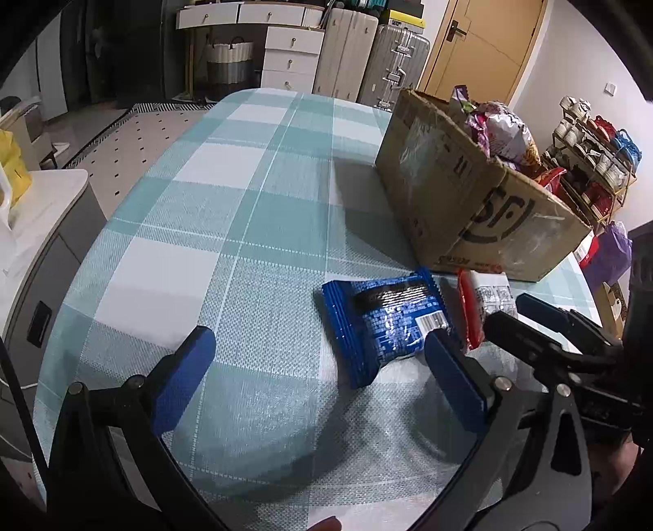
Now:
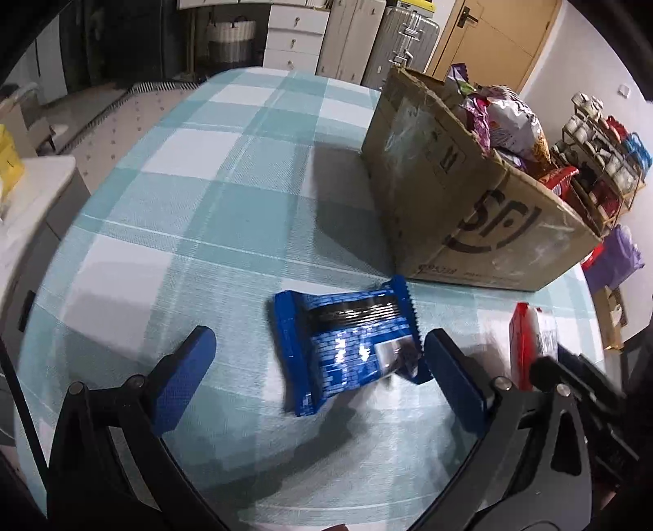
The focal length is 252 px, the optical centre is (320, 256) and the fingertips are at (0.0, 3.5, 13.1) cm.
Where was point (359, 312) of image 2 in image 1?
[399, 292]
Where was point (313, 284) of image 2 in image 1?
[352, 276]
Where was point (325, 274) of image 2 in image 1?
[359, 268]
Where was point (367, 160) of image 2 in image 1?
[381, 173]
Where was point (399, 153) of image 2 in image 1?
[414, 165]
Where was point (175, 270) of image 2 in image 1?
[222, 268]
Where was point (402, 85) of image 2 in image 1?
[413, 106]
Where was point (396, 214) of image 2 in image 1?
[414, 217]
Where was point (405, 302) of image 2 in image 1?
[432, 287]
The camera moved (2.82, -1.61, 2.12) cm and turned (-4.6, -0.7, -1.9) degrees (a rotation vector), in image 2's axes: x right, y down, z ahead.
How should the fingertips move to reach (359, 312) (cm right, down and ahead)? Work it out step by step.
In image 1: (399, 292)
Lens distortion: small
Corrected for the turn = (399, 292) rotated by (4.6, 0.7, 1.9) degrees = (401, 274)
Shift in x = 401 − 359 = 42 px
Pixels from centre = 401 − 320 = 81 px
Depth = (focal length × move right − pixels from centre × move ahead) / shift = (252 × 2.82 − 81 × 2.12) / 42 = (710.64 − 171.72) / 42 = 538.92 / 42 = 12.8 cm
Right of the camera = (x − centre x) × depth / focal length = (359 − 320) × 12.8 / 252 = 2.0 cm
Down from the camera = (y − centre y) × depth / focal length = (312 − 256) × 12.8 / 252 = 2.8 cm
Offset = (right, down, depth) − fingertips = (2.0, 2.8, 12.8) − (0.0, 3.5, 13.1) = (2.0, -0.7, -0.3) cm
Between the fingers? maybe
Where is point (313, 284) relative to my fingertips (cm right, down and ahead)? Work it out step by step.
In image 1: (352, 276)
Lens distortion: small
Corrected for the turn = (352, 276) rotated by (4.6, 0.7, 1.9) degrees = (355, 257)
Shift in x = 355 − 313 = 42 px
Pixels from centre = 355 − 320 = 35 px
Depth = (focal length × move right − pixels from centre × move ahead) / shift = (252 × 2.82 − 35 × 2.12) / 42 = (710.64 − 74.2) / 42 = 636.44 / 42 = 15.2 cm
Right of the camera = (x − centre x) × depth / focal length = (313 − 320) × 15.2 / 252 = -0.4 cm
Down from the camera = (y − centre y) × depth / focal length = (284 − 256) × 15.2 / 252 = 1.7 cm
Offset = (right, down, depth) − fingertips = (-0.4, 1.7, 15.2) − (0.0, 3.5, 13.1) = (-0.4, -1.8, 2.1) cm
Between the fingers? no
